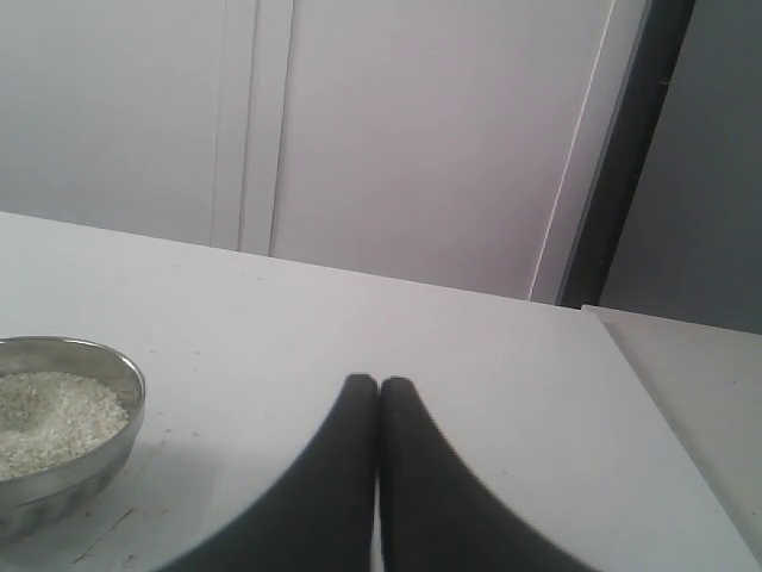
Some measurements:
the bowl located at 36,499 L/R of the fingertips = left
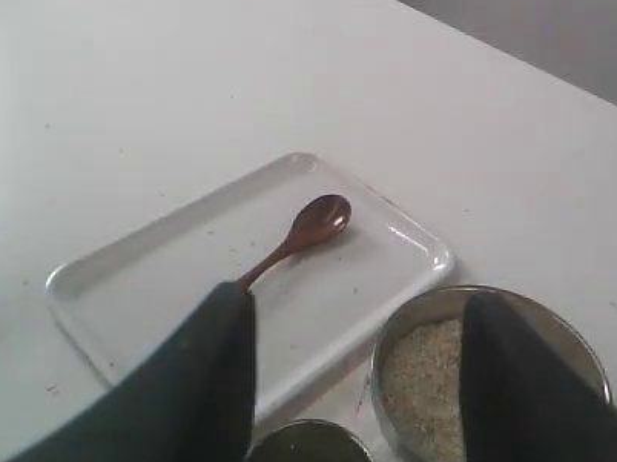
the bowl located at 444,303 L/R of the fingertips = right
